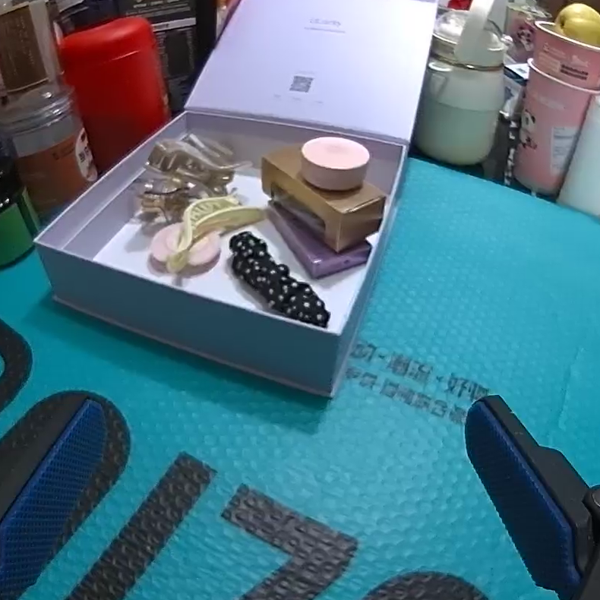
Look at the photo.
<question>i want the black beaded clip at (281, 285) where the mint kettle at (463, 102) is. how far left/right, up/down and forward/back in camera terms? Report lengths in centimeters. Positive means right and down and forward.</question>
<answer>[18.1, -17.5, 11.5]</answer>
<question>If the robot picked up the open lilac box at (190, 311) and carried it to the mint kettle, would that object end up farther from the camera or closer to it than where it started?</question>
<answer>farther</answer>
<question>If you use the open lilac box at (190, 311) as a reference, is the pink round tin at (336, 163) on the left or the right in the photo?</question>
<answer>right</answer>
